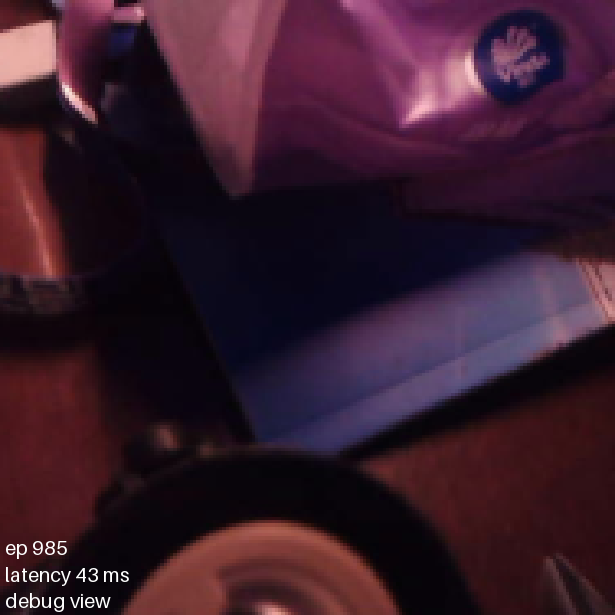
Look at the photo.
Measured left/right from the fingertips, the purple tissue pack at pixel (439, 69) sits 24 millimeters right.
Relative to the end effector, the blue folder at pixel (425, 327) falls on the right.
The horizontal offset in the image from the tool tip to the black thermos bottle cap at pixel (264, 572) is 4 millimeters left.
